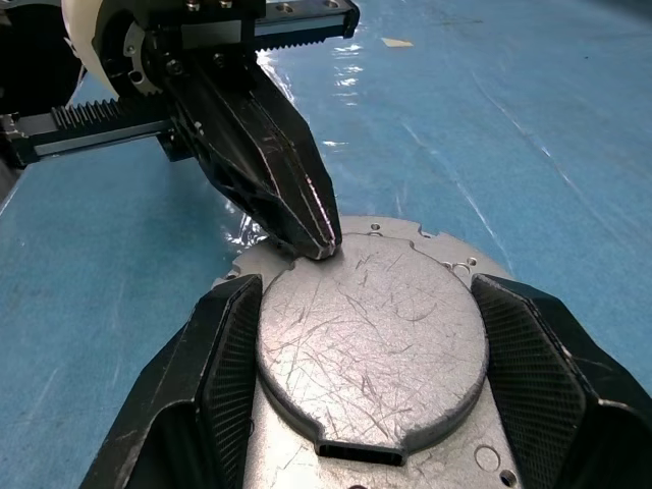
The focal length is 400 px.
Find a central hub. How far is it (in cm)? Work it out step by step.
Pixel: (374, 354)
Edge pixels: (291, 269), (452, 429)
Size in the image = √((452 − 291)² + (429 − 269)²) = 227 px
Real size ≈ 5.0 cm
Distance = focal length × real size ÷ size in the image = 400 × 5.0 ÷ 227 = 8.8 cm
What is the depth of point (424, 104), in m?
0.27
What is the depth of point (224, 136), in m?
0.11
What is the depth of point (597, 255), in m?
0.17
